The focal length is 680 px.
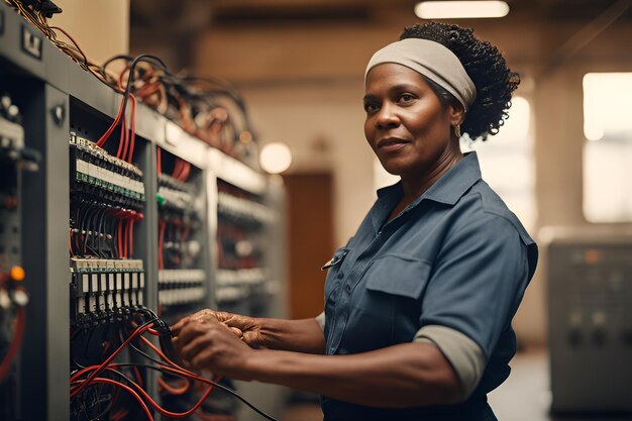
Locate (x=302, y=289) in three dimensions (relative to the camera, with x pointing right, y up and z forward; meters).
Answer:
(-0.17, -0.97, 8.40)

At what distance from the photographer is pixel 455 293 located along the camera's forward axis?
3.99 ft

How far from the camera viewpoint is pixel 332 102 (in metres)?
8.24

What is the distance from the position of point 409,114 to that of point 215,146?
1.77 m

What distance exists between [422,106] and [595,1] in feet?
21.6

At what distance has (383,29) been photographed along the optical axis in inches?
301

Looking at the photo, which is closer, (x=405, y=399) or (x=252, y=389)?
(x=405, y=399)

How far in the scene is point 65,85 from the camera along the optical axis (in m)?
1.48

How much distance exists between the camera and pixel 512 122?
8414mm

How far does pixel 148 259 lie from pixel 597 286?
10.7ft

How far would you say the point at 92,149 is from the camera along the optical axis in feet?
5.53

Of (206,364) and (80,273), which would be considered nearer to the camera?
(206,364)

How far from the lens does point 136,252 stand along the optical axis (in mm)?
2104

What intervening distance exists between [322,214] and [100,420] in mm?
6624

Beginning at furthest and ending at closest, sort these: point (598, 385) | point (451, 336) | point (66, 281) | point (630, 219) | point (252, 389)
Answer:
point (630, 219) → point (598, 385) → point (252, 389) → point (66, 281) → point (451, 336)

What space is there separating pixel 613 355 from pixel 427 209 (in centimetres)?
339

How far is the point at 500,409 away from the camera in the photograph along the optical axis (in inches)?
169

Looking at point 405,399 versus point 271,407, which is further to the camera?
point 271,407

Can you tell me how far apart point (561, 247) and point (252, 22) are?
15.1 feet

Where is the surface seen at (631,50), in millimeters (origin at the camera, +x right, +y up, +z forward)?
(3290, 1663, 7141)

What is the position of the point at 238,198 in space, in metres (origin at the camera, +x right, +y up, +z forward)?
(-0.41, 0.06, 3.63)

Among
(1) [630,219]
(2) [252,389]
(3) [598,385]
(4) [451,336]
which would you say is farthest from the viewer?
(1) [630,219]

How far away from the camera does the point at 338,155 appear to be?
8250 mm
